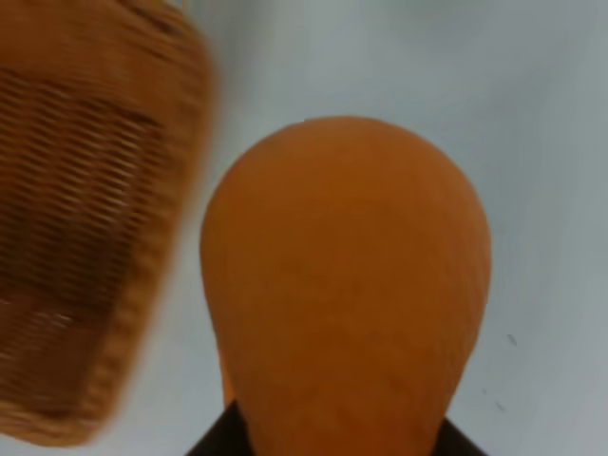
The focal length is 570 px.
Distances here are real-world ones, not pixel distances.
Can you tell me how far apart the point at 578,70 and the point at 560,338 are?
0.148 m

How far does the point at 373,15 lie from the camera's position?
32.0 cm

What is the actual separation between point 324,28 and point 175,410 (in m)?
0.234

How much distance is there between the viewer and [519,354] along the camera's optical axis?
322 mm

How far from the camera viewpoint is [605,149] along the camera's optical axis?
0.316 metres

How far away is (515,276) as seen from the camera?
32.2 cm

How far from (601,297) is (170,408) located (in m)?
0.251

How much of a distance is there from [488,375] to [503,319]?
3.3 centimetres

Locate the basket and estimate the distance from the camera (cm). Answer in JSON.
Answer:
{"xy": [85, 237], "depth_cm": 33.8}

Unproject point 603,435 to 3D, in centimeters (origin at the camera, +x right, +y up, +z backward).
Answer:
(16.8, -11.3, -32.0)

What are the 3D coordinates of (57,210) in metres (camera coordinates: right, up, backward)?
(-0.144, 0.013, -0.340)

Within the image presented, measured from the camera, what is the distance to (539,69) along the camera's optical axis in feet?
1.040

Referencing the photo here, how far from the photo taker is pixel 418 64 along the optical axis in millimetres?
320

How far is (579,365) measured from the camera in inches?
12.61

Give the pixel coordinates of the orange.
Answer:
[347, 285]

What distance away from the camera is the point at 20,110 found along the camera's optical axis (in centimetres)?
33.8
